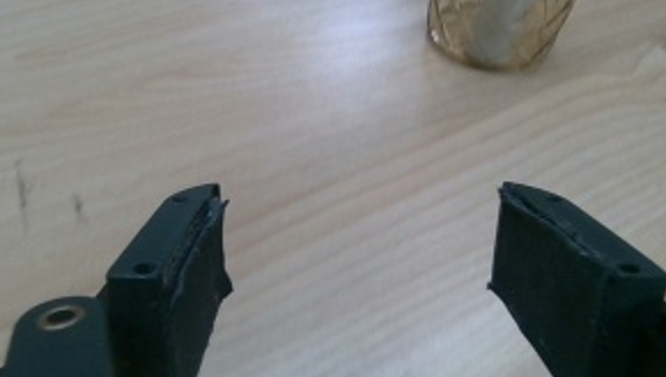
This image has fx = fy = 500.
In this image, the depth of pixel (x=276, y=373) is roughly 16.4cm.
Pixel (x=531, y=316) is at a depth of 8.8cm.
From the viewpoint, pixel (x=53, y=42) is farther than pixel (x=380, y=343) by approximately 9.7cm.
